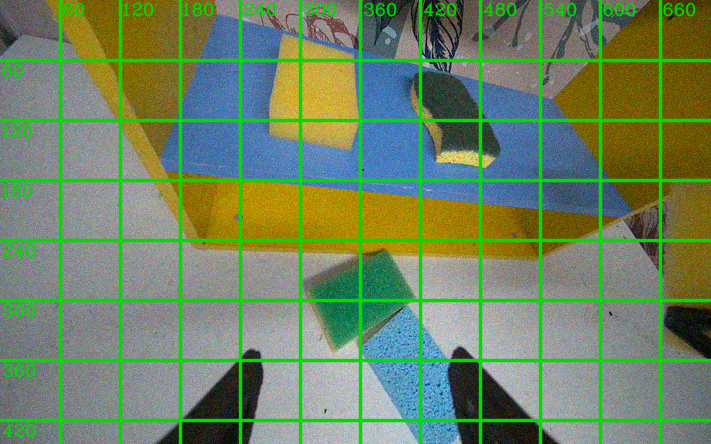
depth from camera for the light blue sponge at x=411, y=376 10.6 inches.
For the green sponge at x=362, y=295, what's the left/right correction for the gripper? 0.5 inches right.
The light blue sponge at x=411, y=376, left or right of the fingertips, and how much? 2.5 inches right.
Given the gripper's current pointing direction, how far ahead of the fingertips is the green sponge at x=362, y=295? 6.3 inches.
